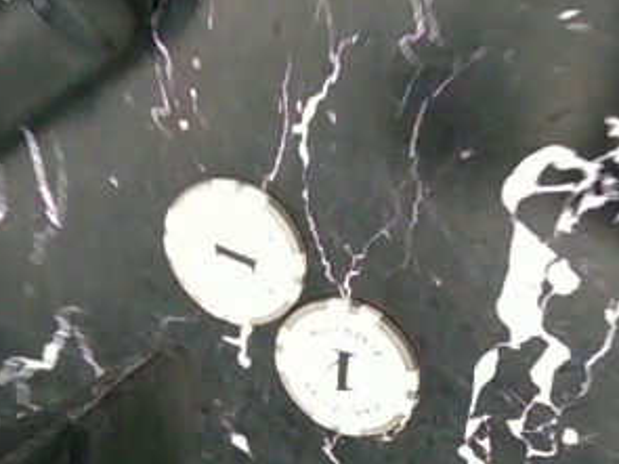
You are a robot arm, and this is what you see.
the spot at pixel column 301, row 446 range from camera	25.9 cm
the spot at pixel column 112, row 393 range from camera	12.1 cm
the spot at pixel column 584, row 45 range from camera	18.3 cm
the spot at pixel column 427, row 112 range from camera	20.5 cm
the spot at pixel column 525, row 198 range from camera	20.1 cm
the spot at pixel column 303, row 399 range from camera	24.8 cm
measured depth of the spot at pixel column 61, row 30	21.5 cm
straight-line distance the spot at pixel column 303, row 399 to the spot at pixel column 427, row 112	8.9 cm
